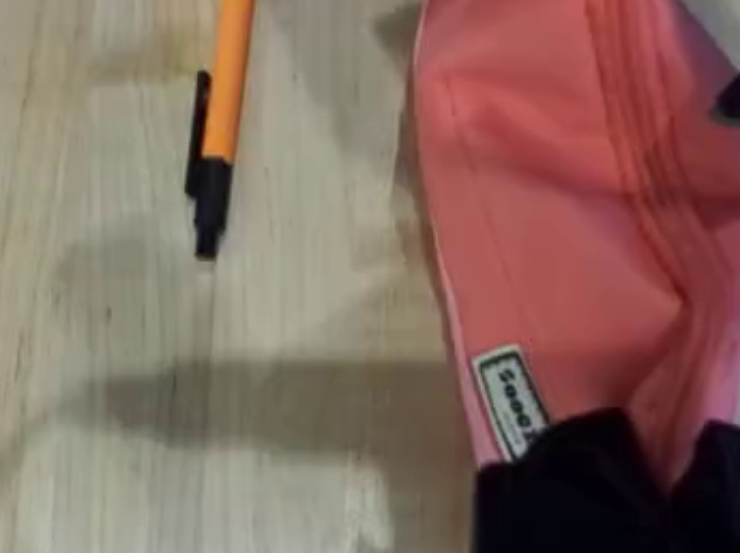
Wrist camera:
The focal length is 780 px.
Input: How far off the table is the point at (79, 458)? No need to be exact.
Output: 0 millimetres
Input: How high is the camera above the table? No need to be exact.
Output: 261 millimetres
